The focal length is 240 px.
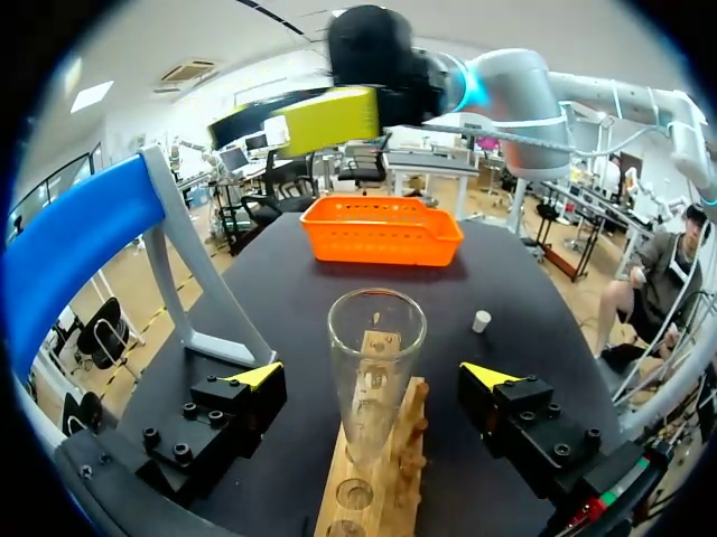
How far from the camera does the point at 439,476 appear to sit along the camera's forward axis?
0.163 metres

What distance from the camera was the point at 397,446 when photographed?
0.591 feet

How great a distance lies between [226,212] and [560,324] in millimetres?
2772

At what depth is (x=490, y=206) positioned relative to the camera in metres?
3.156

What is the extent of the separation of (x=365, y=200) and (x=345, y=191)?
3045 millimetres

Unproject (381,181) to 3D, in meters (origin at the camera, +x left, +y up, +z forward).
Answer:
(-0.122, 1.000, 2.279)

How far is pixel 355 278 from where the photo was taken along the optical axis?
0.416 meters

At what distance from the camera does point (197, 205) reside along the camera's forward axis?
11.961 ft

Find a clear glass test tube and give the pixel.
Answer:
(375, 363)

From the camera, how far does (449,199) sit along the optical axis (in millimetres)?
3240

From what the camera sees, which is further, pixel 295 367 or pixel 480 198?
pixel 480 198

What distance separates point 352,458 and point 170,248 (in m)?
3.326

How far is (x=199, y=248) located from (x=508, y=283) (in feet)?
1.563

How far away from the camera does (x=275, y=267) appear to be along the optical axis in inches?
17.56

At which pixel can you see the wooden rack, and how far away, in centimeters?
[381,476], 11.2 centimeters

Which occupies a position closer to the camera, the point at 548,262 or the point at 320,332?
the point at 320,332

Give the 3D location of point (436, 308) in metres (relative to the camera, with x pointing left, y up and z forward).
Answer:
(-0.103, -0.044, 0.356)

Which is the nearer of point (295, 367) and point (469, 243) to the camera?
point (295, 367)

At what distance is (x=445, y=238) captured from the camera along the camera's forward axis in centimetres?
39.4

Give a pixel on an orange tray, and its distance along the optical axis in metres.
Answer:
(381, 229), 0.391 metres

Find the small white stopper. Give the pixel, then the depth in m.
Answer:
(481, 320), 0.298 m
